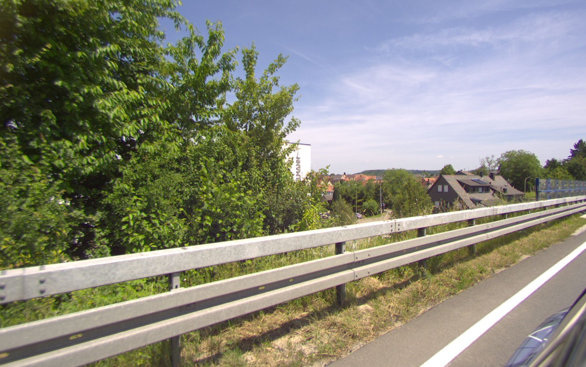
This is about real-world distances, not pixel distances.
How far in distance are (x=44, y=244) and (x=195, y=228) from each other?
2.11 meters

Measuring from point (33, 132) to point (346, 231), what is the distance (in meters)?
37.2

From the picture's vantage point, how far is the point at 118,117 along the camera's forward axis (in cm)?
534

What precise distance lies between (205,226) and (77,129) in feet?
8.33

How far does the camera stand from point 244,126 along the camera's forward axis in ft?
25.6

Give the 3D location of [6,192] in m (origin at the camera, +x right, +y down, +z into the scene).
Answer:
(-3.80, 0.11, 4.07)

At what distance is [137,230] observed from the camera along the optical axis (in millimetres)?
5469

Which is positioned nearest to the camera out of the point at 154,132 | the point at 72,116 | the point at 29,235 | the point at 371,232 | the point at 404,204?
the point at 29,235

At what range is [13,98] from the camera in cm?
427

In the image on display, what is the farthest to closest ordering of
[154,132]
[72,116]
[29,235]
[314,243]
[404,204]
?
[314,243] > [404,204] > [154,132] > [72,116] > [29,235]

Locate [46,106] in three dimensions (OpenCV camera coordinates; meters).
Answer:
(-3.96, -1.19, 4.94)

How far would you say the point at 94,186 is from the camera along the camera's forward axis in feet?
20.4

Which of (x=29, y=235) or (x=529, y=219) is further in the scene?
(x=529, y=219)

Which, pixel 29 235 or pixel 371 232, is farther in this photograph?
pixel 371 232

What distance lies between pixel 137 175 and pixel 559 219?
1287 centimetres

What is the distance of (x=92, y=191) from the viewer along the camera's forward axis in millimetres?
5693

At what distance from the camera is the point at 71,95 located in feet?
14.9

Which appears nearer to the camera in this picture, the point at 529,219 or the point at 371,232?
the point at 529,219

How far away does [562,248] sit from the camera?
722cm

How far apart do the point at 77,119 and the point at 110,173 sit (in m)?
0.95

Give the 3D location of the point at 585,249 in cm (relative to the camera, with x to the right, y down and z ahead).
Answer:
(650, 142, 706)

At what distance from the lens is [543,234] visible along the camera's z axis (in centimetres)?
843

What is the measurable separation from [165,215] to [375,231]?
58910 mm
